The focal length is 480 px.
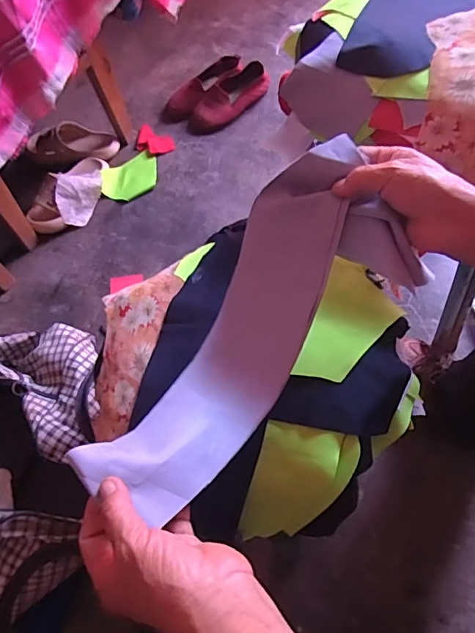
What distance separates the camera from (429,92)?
456 mm

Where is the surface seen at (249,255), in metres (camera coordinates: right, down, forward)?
(0.011, -0.057, 0.447)

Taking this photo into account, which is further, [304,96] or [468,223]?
[304,96]

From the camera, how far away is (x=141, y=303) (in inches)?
21.32

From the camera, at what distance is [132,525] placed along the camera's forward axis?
287mm

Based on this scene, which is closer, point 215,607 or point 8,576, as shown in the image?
point 215,607

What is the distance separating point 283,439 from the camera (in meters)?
0.459

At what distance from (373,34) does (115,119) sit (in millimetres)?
722

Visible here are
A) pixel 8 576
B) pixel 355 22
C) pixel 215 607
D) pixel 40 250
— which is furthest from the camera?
pixel 40 250

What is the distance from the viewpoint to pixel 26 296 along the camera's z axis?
0.941 metres

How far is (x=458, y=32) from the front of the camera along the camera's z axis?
1.566 feet

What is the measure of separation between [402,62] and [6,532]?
72.0 centimetres

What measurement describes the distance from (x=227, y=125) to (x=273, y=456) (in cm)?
89.3

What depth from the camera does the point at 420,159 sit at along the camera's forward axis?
0.366m

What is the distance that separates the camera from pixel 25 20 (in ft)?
2.160

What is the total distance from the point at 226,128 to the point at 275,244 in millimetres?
792

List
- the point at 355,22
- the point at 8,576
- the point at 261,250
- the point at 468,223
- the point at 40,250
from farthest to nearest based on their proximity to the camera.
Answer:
the point at 40,250 → the point at 8,576 → the point at 355,22 → the point at 261,250 → the point at 468,223

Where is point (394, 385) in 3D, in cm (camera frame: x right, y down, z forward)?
(15.5, 6.9, 47.7)

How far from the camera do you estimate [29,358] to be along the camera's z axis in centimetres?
82.4

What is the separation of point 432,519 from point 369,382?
33.7 centimetres

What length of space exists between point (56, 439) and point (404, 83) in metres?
0.626

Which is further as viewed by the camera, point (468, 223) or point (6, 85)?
point (6, 85)

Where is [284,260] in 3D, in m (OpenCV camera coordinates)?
(0.043, -0.051, 0.439)
